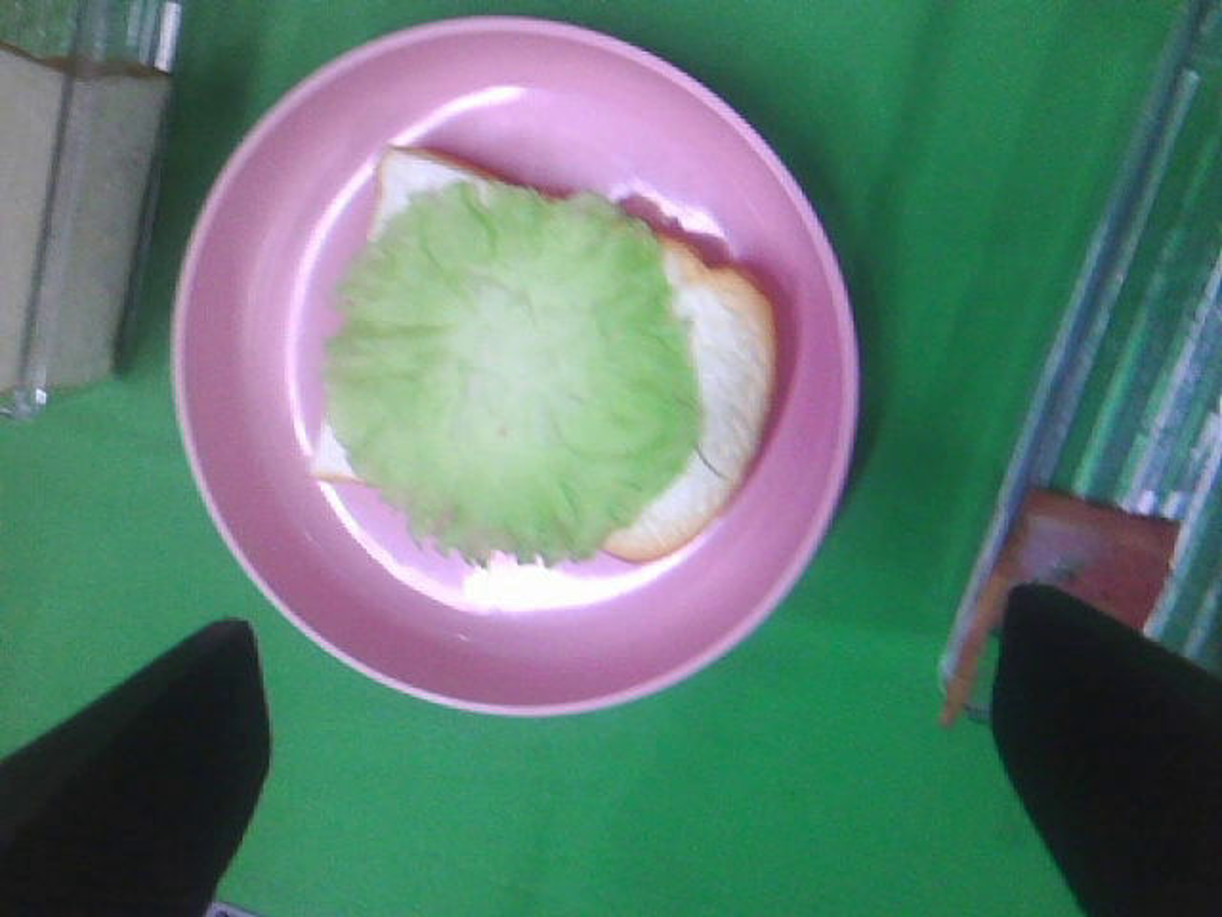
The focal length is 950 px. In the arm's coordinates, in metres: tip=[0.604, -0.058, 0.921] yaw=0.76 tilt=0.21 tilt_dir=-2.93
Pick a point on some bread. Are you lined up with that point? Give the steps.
Bread: pixel (722, 310)
Spot straight below the gripper: (697, 399)
Offset right in the image: about 0.006 m
Offset up in the image: about 0.025 m
Image right, in the arm's axes = (cos(yaw), sin(yaw)) = (cos(0.76), sin(0.76)) = (0.725, 0.689)
Image up, in the arm's axes = (-sin(yaw), cos(yaw)) = (-0.689, 0.725)
Move = offset right * image right + offset up * image up = 0.006 * (0.725, 0.689) + 0.025 * (-0.689, 0.725) = (-0.013, 0.022) m
Target = tip + move = (0.604, -0.058) + (-0.013, 0.022) = (0.591, -0.036) m
Distance to move = sqrt((-0.013)^2 + 0.022^2) = 0.026 m
Lined up (within 0.02 m)? 0.026 >= 0.02, so no
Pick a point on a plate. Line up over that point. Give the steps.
Plate: pixel (558, 106)
Spot straight below the gripper: (697, 399)
Offset right in the image: about -0.046 m
Offset up in the image: about 0.079 m
Image right, in the arm's axes = (cos(yaw), sin(yaw)) = (cos(0.76), sin(0.76)) = (0.725, 0.689)
Image up, in the arm's axes = (-sin(yaw), cos(yaw)) = (-0.689, 0.725)
Move = offset right * image right + offset up * image up = -0.046 * (0.725, 0.689) + 0.079 * (-0.689, 0.725) = (-0.088, 0.026) m
Target = tip + move = (0.604, -0.058) + (-0.088, 0.026) = (0.516, -0.032) m
Distance to move = sqrt((-0.088)^2 + 0.026^2) = 0.092 m
Already lined up (within 0.02 m)? 0.092 >= 0.02, so no
